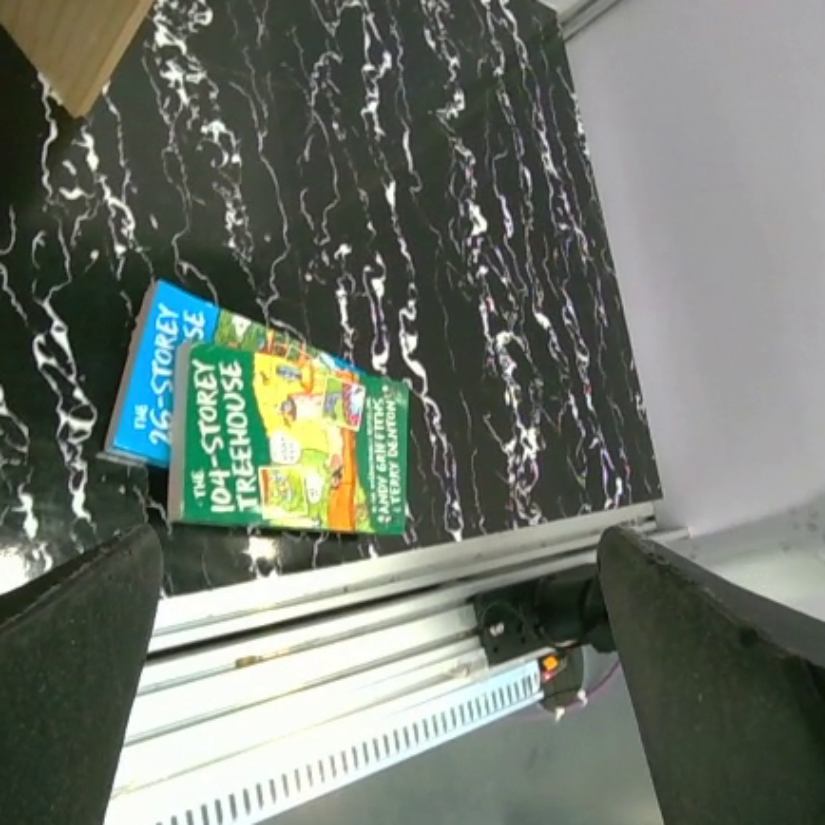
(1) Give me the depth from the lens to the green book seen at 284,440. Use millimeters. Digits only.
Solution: 564
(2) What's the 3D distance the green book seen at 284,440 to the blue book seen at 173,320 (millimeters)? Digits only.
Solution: 120
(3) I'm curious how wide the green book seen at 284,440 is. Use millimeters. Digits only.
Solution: 133
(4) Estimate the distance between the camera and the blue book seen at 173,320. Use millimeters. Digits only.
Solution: 550
